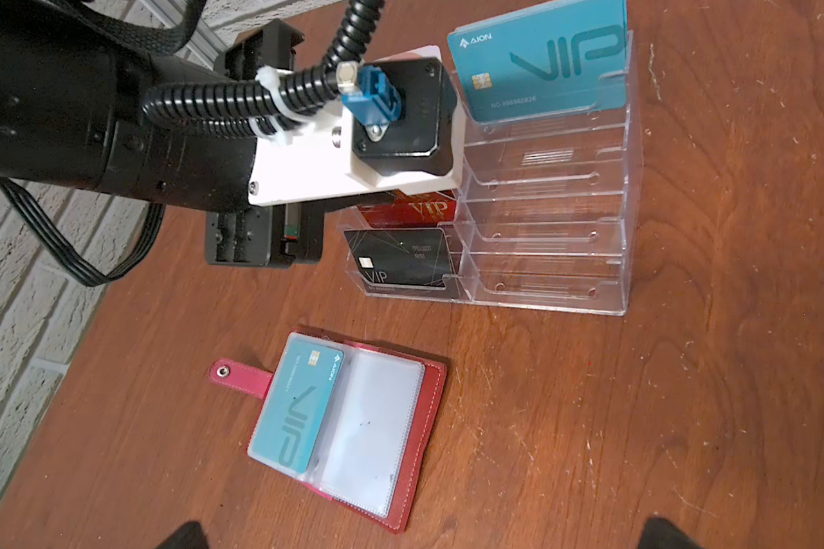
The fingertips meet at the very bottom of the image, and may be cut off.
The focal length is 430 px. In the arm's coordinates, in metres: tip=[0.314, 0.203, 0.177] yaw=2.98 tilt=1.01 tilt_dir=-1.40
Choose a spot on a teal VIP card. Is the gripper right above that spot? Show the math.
Teal VIP card: at (540, 58)
Where the gripper would land: (568, 531)
Offset right in the picture ≈ 0.037 m, after correcting for the viewing angle (in raw pixels, the point is left of the landing spot)
Offset up in the picture ≈ 0.210 m
Picture right, in the arm's axes = (cos(yaw), sin(yaw)) = (cos(2.98), sin(2.98)) = (-0.987, 0.161)
Picture up, in the arm's axes = (-sin(yaw), cos(yaw)) = (-0.161, -0.987)
Move = offset right * picture right + offset up * picture up = 0.037 * (-0.987, 0.161) + 0.210 * (-0.161, -0.987) = (-0.070, -0.201) m
New position = tip + move = (0.314, 0.203) + (-0.070, -0.201) = (0.244, 0.002) m
Length of the move = sqrt((-0.070)^2 + (-0.201)^2) = 0.213 m
Lined up (within 0.02 m)? 0.213 >= 0.02, so no
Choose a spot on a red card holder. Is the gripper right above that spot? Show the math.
Red card holder: at (231, 375)
Where the gripper would land: (568, 531)
Offset right in the picture ≈ -0.266 m
Offset up in the picture ≈ 0.116 m
Picture right, in the arm's axes = (cos(yaw), sin(yaw)) = (cos(2.98), sin(2.98)) = (-0.987, 0.161)
Picture up, in the arm's axes = (-sin(yaw), cos(yaw)) = (-0.161, -0.987)
Move = offset right * picture right + offset up * picture up = -0.266 * (-0.987, 0.161) + 0.116 * (-0.161, -0.987) = (0.244, -0.157) m
New position = tip + move = (0.314, 0.203) + (0.244, -0.157) = (0.558, 0.046) m
Length of the move = sqrt(0.244^2 + (-0.157)^2) = 0.290 m
Lined up (within 0.02 m)? 0.290 >= 0.02, so no
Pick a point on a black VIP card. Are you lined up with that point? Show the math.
Black VIP card: at (402, 256)
Where the gripper would land: (568, 531)
Offset right in the picture ≈ -0.085 m
Offset up in the picture ≈ 0.167 m
Picture right, in the arm's axes = (cos(yaw), sin(yaw)) = (cos(2.98), sin(2.98)) = (-0.987, 0.161)
Picture up, in the arm's axes = (-sin(yaw), cos(yaw)) = (-0.161, -0.987)
Move = offset right * picture right + offset up * picture up = -0.085 * (-0.987, 0.161) + 0.167 * (-0.161, -0.987) = (0.057, -0.179) m
New position = tip + move = (0.314, 0.203) + (0.057, -0.179) = (0.371, 0.024) m
Length of the move = sqrt(0.057^2 + (-0.179)^2) = 0.188 m
Lined up (within 0.02 m)? 0.188 >= 0.02, so no
